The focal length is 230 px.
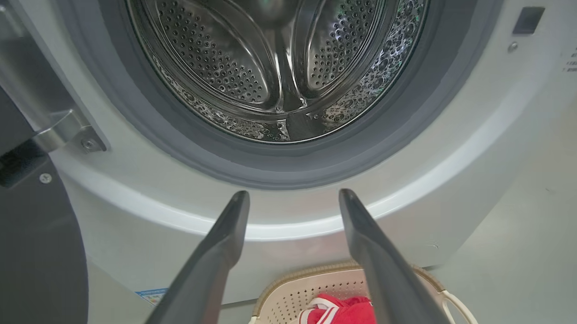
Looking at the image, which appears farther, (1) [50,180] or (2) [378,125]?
(2) [378,125]

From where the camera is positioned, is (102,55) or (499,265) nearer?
(102,55)

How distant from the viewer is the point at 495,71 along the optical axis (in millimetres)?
194

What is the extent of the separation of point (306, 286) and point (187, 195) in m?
0.226

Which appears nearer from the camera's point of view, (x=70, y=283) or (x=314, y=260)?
(x=70, y=283)

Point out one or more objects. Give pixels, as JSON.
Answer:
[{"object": "drum", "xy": [281, 62]}]

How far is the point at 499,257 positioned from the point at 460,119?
1.427ft

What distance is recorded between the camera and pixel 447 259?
0.433 m

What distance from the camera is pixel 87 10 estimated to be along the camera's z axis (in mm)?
132

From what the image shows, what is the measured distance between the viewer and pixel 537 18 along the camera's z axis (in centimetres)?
16.6

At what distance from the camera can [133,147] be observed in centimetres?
20.1

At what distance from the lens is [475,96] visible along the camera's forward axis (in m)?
0.210

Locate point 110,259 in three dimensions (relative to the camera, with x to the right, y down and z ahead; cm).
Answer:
(-21.8, 12.0, 27.9)

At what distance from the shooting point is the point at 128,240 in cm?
25.7

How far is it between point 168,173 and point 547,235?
2.548 feet

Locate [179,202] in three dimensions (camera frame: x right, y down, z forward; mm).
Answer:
(-117, 44, 250)

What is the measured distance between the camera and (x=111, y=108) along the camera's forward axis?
0.176 metres

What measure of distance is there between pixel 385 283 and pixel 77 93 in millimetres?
224
